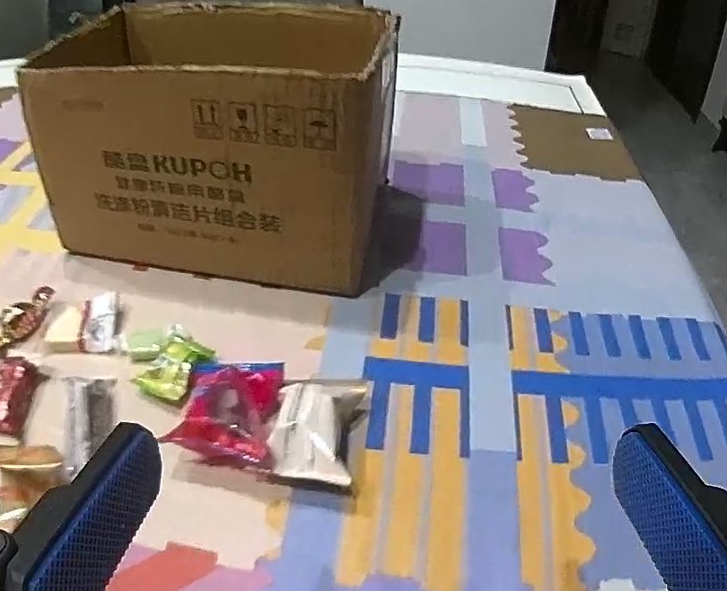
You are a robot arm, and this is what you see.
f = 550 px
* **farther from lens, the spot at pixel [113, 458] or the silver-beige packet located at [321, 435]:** silver-beige packet located at [321, 435]
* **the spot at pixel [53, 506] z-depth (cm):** 7.8
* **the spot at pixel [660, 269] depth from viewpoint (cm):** 39.0
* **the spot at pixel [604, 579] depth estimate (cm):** 22.3
